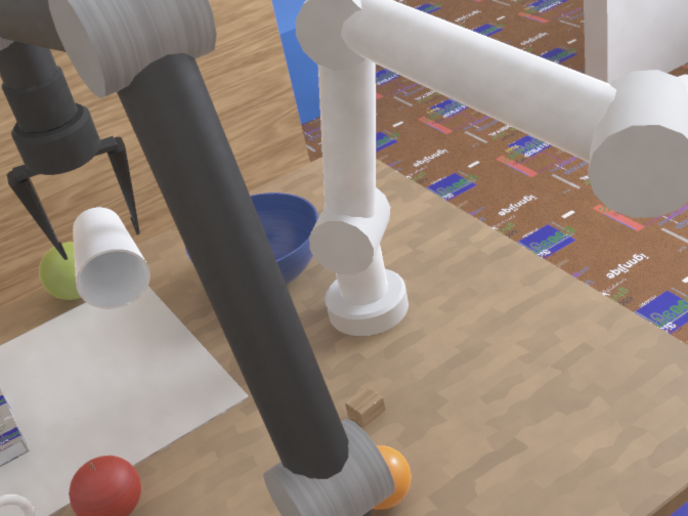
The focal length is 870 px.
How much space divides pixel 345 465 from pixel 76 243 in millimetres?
502

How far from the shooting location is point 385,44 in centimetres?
79.7

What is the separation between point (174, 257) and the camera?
1303 mm

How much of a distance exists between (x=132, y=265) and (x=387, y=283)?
1.021 ft

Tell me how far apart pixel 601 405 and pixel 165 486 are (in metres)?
0.474

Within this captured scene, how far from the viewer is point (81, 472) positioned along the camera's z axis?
0.894 metres

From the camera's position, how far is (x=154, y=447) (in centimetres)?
98.9

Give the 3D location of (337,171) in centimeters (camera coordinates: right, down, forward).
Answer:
(-0.7, -9.5, 96.0)

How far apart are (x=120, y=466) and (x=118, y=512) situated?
45mm

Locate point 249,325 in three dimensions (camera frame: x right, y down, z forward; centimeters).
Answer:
(-6.4, 4.5, 59.1)

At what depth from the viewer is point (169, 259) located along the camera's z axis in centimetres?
130.1

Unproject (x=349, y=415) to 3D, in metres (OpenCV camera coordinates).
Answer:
(0.006, 0.175, 0.971)

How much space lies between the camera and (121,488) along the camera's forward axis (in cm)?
88.5

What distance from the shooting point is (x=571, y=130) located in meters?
0.658

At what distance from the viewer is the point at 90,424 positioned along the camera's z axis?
104.0 cm

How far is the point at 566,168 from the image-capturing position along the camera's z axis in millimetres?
2420

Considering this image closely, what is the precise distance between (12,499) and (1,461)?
159 millimetres
